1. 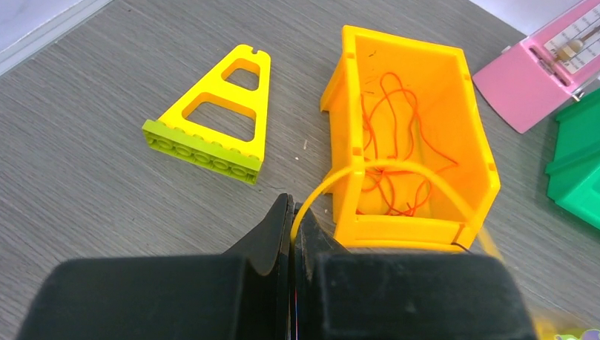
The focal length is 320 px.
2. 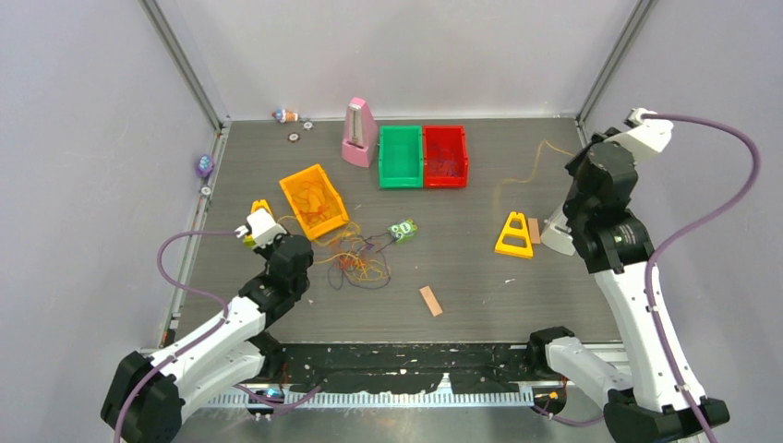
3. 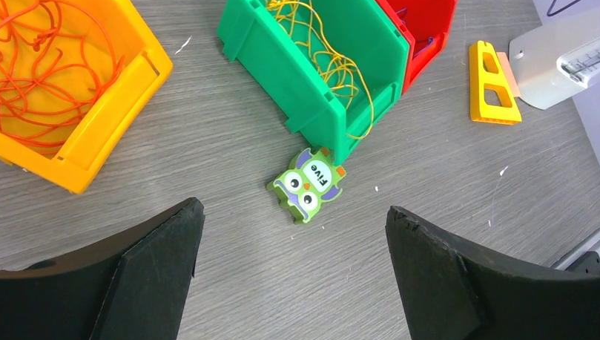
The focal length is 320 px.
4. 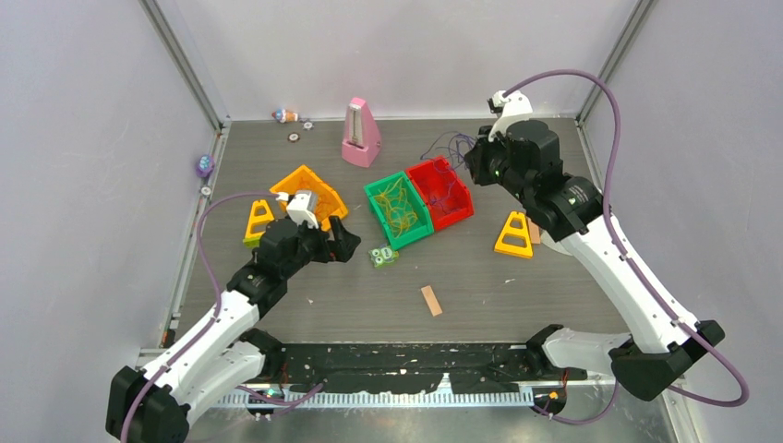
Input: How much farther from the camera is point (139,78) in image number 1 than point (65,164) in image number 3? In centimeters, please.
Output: 10.1
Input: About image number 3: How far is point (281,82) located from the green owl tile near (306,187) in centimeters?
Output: 9.6
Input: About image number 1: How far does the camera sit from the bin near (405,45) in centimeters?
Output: 28.5
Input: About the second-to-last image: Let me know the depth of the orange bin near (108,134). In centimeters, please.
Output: 22.0
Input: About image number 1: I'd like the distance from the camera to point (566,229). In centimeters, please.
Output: 34.0
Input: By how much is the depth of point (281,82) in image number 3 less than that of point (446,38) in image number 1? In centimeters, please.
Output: 14.3
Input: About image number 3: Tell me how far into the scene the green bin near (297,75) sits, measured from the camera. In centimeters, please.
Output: 25.9
